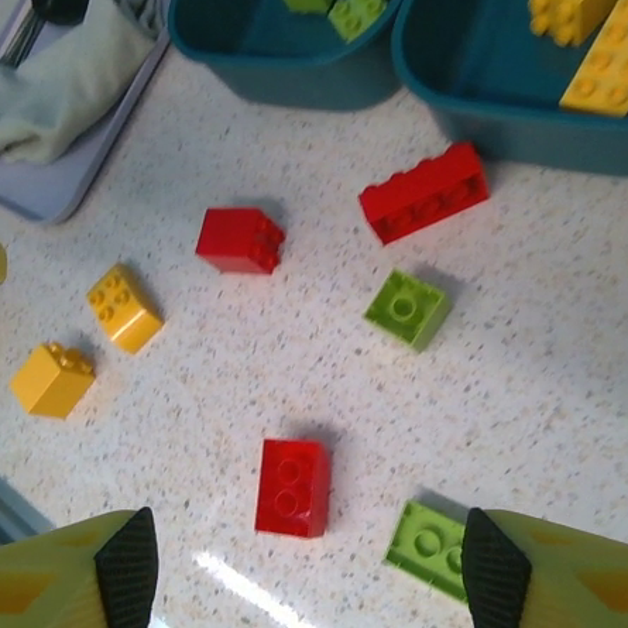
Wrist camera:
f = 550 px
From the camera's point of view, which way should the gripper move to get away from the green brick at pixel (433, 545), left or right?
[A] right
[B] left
B
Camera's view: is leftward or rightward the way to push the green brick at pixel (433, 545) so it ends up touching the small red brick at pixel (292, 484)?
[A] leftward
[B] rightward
A
